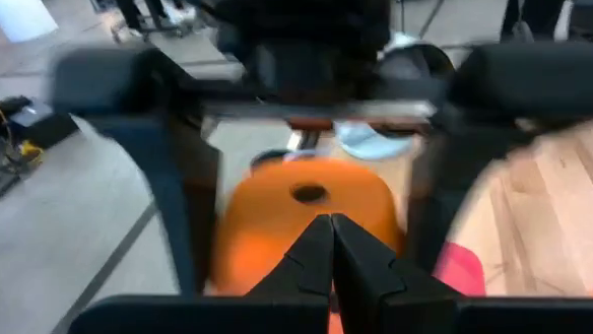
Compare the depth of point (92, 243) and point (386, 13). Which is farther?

point (92, 243)

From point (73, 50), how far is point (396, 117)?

0.119 m

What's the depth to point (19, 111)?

2.610 m

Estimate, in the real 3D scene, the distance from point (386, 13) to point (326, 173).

0.069 m

